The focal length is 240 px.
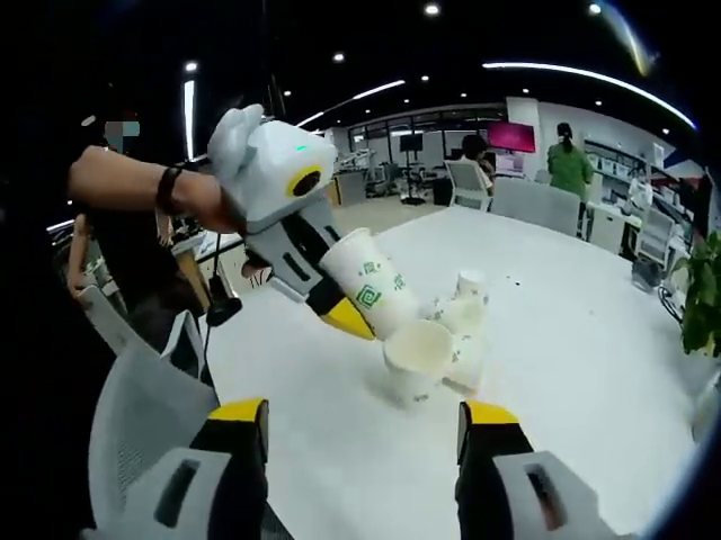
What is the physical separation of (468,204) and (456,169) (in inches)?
13.47

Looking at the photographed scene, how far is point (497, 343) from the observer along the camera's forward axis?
0.336 m

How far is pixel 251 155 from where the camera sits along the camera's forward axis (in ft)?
0.376

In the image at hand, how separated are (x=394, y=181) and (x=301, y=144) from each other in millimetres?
5454

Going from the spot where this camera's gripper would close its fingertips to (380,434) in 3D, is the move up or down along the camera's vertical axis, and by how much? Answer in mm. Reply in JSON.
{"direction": "down", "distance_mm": 116}

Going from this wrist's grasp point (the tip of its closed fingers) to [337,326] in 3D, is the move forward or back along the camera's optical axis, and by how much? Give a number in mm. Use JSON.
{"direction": "forward", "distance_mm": 72}

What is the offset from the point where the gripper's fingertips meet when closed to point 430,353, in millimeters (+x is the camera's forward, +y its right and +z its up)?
(111, 62, -13)

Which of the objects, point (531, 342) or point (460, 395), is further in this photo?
point (531, 342)

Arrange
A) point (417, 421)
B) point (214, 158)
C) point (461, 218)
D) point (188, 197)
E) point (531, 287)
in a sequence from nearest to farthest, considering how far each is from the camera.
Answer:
point (214, 158)
point (188, 197)
point (417, 421)
point (531, 287)
point (461, 218)

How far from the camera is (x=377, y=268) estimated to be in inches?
7.67

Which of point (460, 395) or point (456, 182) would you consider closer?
point (460, 395)

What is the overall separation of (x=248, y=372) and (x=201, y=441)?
1.061 ft

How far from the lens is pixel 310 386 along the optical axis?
0.315 m

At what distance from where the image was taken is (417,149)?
11.507 ft

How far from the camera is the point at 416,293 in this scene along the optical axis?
48.9 cm

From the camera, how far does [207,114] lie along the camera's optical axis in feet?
8.641

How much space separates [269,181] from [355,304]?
0.119 metres

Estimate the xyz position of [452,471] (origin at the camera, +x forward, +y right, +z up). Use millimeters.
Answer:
(186, 97, -196)

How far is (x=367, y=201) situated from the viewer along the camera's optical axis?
4681mm

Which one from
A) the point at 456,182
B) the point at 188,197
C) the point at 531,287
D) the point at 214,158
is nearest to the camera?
the point at 214,158

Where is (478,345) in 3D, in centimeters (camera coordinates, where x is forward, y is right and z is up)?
(26.3, 14.4, -7.0)

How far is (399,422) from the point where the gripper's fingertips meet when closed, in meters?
0.168

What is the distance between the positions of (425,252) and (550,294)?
0.368 meters

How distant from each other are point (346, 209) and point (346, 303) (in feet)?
14.277

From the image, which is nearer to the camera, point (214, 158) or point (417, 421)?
point (214, 158)

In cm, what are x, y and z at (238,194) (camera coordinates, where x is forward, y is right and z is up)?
(12.7, -7.9, 6.1)

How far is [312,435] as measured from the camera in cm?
24.7
